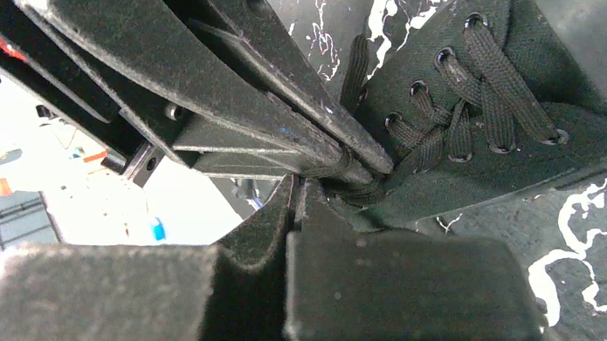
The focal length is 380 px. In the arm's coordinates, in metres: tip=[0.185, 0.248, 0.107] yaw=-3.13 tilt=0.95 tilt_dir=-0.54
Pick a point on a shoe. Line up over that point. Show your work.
Shoe: pixel (526, 100)
Where the gripper would land: (434, 121)
Error right in the picture ≈ 0.058 m
Error up in the picture ≈ 0.038 m
Picture right, in the arm's axes = (cos(yaw), sin(yaw)) = (cos(-3.13), sin(-3.13)) = (-1.000, -0.012)
Picture up, in the arm's axes = (-sin(yaw), cos(yaw)) = (0.012, -1.000)
Move = error right × picture right + error up × picture up = 0.058 × (-1.000, -0.012) + 0.038 × (0.012, -1.000) = (-0.058, -0.039) m
Target = tip + move = (0.185, 0.248) + (-0.058, -0.039) = (0.127, 0.209) m
Length of the move = √((-0.058)² + (-0.039)²) = 0.070 m
Lined up before the move (within 0.02 m)? 0.070 ≥ 0.02, so no
